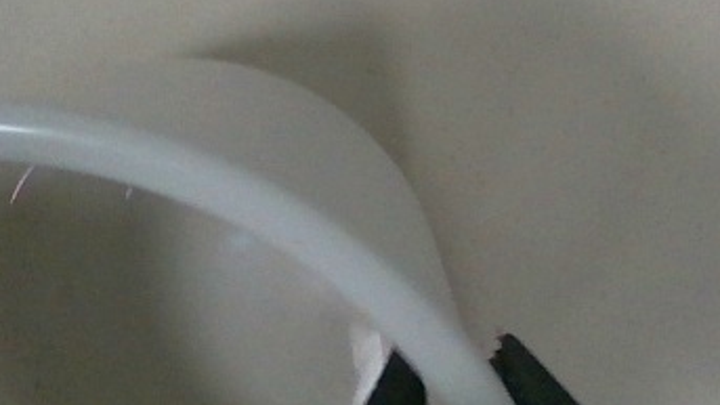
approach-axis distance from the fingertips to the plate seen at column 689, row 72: 0.075m.
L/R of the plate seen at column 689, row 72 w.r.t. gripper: Right.
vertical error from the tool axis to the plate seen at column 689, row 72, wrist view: 0.004m up.
